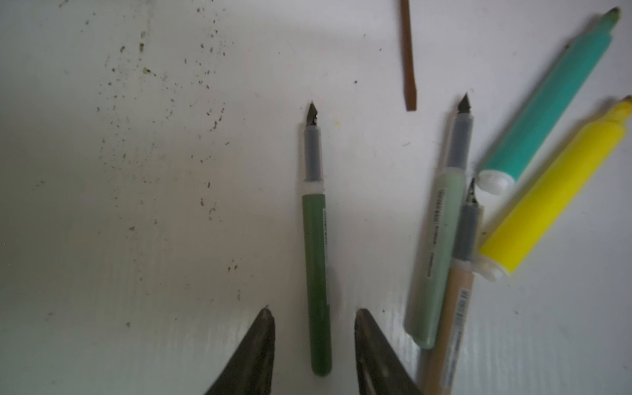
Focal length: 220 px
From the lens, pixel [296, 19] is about 12.4 centimeters away.
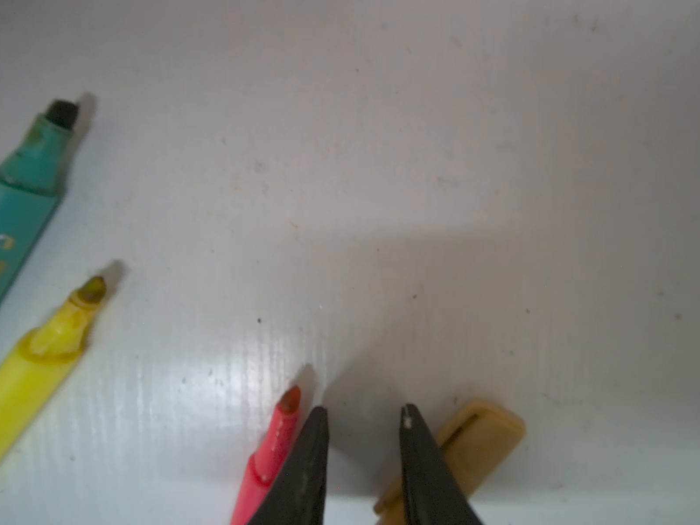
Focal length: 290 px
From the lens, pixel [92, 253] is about 9.6 centimeters away.
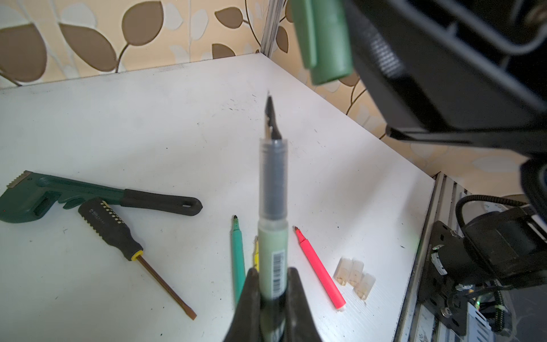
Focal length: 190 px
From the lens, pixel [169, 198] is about 28.0 centimeters away.
